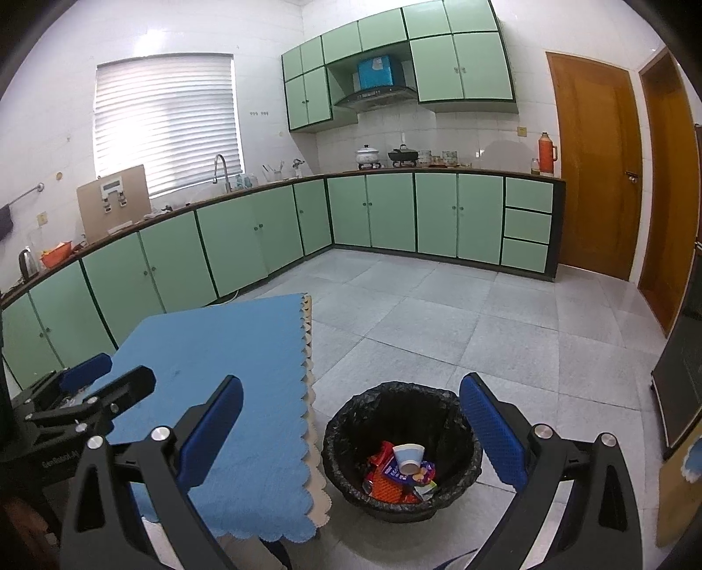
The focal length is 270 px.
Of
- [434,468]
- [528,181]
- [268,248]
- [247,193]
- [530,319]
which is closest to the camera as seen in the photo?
[434,468]

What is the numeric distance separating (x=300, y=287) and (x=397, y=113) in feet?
6.601

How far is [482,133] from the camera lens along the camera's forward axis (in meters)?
1.901

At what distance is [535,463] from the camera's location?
5.8 cm

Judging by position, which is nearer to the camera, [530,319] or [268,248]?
[530,319]

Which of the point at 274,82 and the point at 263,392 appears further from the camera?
the point at 274,82

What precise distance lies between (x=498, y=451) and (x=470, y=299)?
1681mm

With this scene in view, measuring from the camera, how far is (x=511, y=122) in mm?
1689

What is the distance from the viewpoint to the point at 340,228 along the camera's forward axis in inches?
104.45

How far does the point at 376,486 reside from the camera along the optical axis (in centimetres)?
55.9

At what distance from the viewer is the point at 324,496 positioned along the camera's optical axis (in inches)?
10.14

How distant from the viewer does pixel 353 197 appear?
2.405 meters

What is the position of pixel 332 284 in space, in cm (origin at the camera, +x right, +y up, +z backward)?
(-14.7, 11.2, -202.8)

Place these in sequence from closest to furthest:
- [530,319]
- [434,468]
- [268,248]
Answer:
[434,468] → [530,319] → [268,248]

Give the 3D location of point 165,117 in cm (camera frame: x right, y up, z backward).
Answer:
(-158.6, 154.3, -147.1)

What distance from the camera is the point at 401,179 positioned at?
2055 millimetres

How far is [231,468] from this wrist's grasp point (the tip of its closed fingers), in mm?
282

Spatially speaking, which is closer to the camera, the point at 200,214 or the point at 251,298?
the point at 200,214

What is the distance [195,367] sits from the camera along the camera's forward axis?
46.4 cm

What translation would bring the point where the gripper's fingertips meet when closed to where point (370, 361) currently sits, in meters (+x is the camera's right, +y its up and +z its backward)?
(0.082, -0.251, -1.085)

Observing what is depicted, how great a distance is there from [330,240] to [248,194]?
1.080 meters

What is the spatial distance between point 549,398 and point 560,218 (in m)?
1.334

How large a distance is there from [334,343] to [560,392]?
44.17 inches

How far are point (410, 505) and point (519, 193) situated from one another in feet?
6.431

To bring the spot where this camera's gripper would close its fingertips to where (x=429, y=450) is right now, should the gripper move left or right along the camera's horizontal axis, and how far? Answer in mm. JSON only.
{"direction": "right", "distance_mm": 206}

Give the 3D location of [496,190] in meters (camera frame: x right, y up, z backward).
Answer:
(1.053, 0.795, -1.644)

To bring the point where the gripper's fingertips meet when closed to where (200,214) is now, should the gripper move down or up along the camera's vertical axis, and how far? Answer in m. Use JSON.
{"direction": "up", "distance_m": 0.623}
